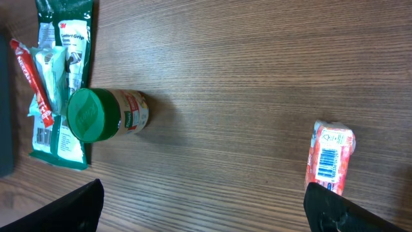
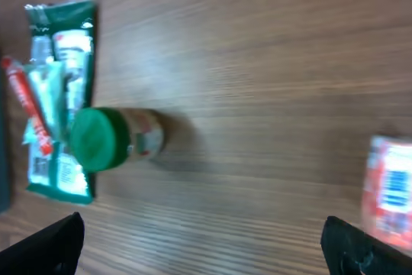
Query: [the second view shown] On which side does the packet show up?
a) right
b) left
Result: a) right
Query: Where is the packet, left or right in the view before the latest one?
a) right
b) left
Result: a) right
